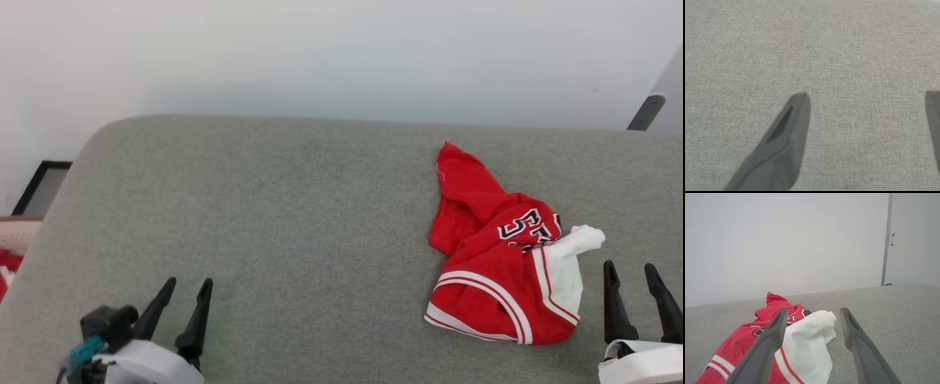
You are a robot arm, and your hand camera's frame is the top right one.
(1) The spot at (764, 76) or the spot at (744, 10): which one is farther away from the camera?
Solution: the spot at (744, 10)
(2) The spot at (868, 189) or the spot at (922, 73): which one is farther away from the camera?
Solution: the spot at (922, 73)
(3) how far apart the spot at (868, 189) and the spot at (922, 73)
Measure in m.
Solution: 0.122 m
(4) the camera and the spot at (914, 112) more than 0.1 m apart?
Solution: yes
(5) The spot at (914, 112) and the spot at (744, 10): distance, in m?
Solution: 0.215 m
